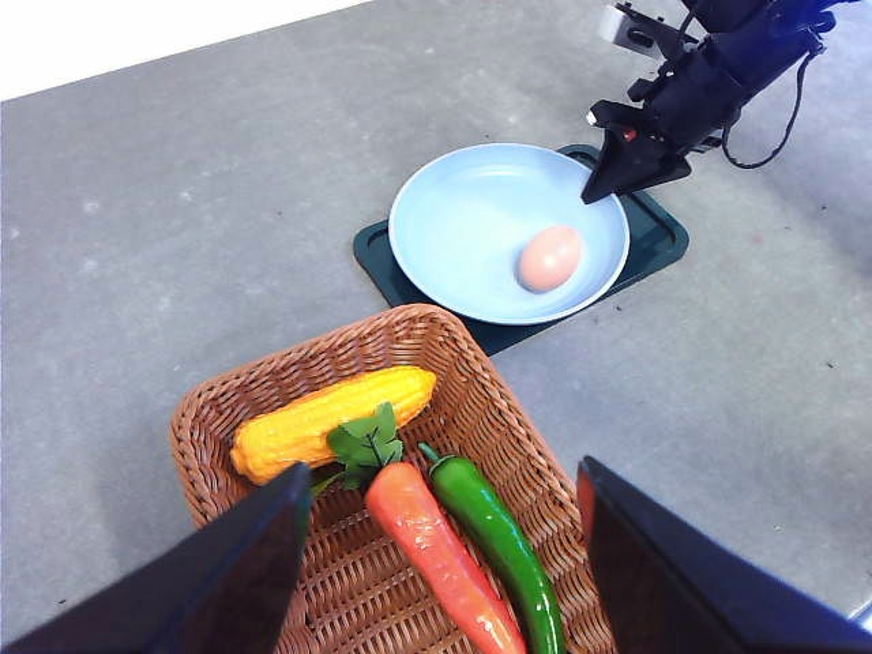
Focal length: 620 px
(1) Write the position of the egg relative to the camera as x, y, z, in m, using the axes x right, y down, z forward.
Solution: [0.081, -0.056, 0.520]
